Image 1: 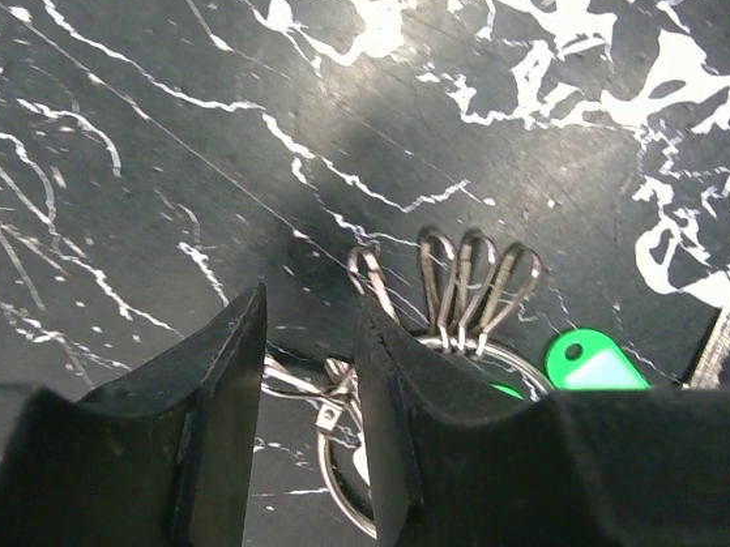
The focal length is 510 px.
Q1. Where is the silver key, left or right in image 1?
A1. Right

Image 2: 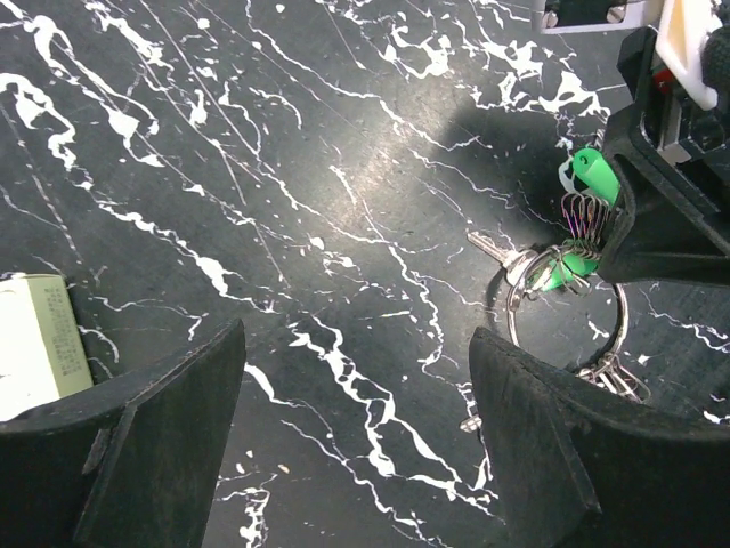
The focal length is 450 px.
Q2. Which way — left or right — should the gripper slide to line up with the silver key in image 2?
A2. Right

